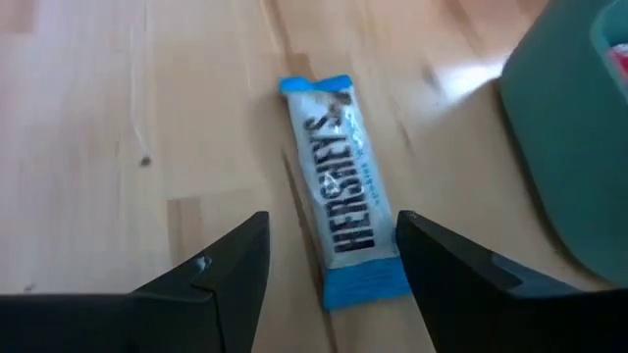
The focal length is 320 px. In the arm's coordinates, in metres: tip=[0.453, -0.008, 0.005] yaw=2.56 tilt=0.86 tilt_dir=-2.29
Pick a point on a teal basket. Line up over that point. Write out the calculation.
Teal basket: pixel (563, 84)
Going straight down, the gripper lands at: (343, 230)
Offset right in the image ≈ 0.079 m
Offset up in the image ≈ 0.051 m
Image right, in the arm's axes = (cos(yaw), sin(yaw)) = (cos(2.56), sin(2.56)) = (-0.836, 0.549)
Image up, in the arm's axes = (-sin(yaw), cos(yaw)) = (-0.549, -0.836)
Move = offset right × image right + offset up × image up = 0.079 × (-0.836, 0.549) + 0.051 × (-0.549, -0.836) = (-0.094, 0.001) m
New position = tip + move = (0.453, -0.008) + (-0.094, 0.001) = (0.359, -0.007) m
Length of the move = √((-0.094)² + 0.001²) = 0.094 m
Lined up to begin with (within 0.02 m)? 0.094 ≥ 0.02, so no
